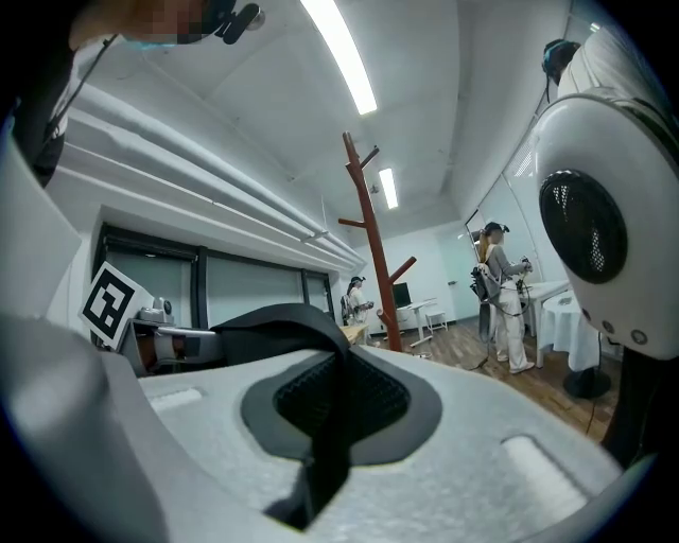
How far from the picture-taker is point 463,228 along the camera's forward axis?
12.291ft

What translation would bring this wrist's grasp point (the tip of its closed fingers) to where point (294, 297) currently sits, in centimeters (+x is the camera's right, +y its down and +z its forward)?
(-82.0, 46.8, 262.6)

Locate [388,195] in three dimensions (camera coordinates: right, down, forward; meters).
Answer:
(0.955, -1.460, 3.008)

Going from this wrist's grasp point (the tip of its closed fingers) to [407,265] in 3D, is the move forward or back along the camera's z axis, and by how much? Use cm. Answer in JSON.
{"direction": "forward", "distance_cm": 30.3}

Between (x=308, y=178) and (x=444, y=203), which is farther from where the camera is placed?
(x=444, y=203)

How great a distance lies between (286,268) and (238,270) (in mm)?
938

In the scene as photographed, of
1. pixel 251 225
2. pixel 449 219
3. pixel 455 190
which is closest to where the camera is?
pixel 251 225

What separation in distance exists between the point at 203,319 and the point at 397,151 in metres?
3.890

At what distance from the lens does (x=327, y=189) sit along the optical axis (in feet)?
10.739

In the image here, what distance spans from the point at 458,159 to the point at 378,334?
15.637 feet

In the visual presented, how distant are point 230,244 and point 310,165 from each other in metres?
1.983

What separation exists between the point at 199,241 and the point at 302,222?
1.128 metres

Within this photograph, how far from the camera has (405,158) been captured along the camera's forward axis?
109.04 inches

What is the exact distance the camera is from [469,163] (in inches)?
94.96

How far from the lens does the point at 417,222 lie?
428.3cm

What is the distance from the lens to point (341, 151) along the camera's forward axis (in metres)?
2.377

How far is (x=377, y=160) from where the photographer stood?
2.764 metres

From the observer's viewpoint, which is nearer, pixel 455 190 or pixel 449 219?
pixel 455 190

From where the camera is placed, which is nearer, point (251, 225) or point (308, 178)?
point (251, 225)

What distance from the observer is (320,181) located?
3007mm

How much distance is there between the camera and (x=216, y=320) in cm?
144.1

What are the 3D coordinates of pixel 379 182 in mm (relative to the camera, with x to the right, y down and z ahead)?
(795, -1789, 3099)

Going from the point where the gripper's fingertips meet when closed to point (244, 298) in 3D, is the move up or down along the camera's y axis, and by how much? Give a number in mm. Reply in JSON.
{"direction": "down", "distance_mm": 337}

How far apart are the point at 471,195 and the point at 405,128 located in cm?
215.0

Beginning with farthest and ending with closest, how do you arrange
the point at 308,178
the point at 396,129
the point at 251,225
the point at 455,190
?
the point at 455,190 → the point at 308,178 → the point at 396,129 → the point at 251,225

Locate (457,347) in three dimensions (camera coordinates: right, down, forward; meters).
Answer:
(2.078, 1.422, 2.327)

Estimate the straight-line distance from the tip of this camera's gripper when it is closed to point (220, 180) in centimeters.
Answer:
154.0
